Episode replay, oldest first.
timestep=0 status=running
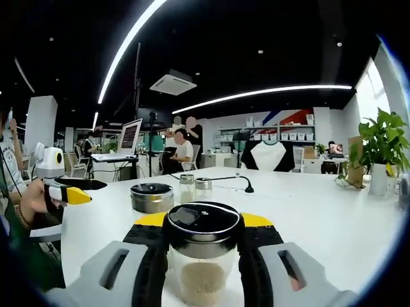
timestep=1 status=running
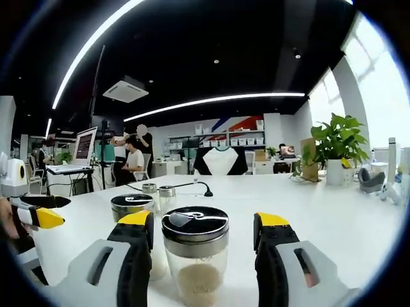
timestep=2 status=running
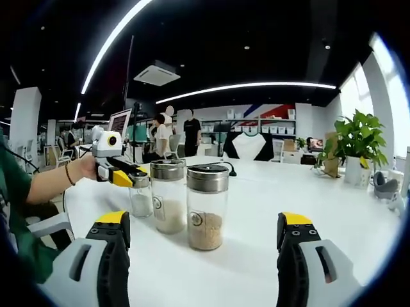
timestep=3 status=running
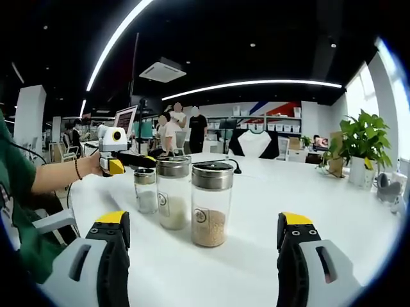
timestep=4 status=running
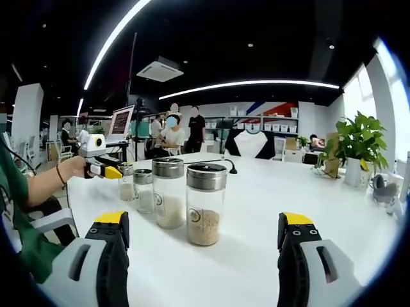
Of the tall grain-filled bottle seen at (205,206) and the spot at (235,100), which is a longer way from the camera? The spot at (235,100).
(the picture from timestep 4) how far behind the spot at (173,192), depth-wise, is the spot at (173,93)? ~4.04 meters.
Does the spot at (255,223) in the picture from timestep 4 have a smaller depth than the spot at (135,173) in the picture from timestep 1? Yes.
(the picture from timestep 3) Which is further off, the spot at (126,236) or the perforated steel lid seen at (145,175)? The perforated steel lid seen at (145,175).
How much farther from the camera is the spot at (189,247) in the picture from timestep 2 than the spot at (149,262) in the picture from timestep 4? 0.04 meters.
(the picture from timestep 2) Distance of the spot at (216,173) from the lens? ~0.15 meters.
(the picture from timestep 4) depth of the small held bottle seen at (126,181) ~0.28 meters.
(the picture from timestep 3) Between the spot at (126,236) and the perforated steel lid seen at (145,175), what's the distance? ~0.16 meters.
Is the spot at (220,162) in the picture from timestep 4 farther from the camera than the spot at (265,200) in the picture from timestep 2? Yes.
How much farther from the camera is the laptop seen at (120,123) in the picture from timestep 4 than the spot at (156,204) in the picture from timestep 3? 0.57 meters.
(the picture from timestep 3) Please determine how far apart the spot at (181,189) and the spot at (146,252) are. ~0.11 meters.
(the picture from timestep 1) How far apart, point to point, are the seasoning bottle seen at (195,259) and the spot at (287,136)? ~5.31 meters.
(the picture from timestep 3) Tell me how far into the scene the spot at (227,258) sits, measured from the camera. ~0.14 meters.
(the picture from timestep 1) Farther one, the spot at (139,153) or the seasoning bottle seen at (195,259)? The spot at (139,153).
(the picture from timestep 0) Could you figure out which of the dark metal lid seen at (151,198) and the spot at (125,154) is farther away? The spot at (125,154).
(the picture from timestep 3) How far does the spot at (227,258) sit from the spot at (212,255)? ~0.02 meters.
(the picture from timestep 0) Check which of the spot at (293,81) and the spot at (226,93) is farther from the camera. The spot at (226,93).
